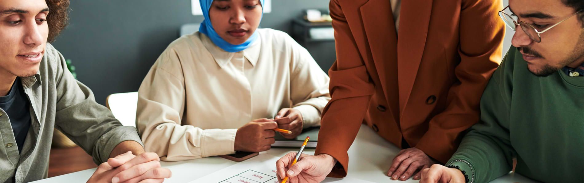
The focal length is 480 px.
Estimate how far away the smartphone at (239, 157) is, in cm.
138.3
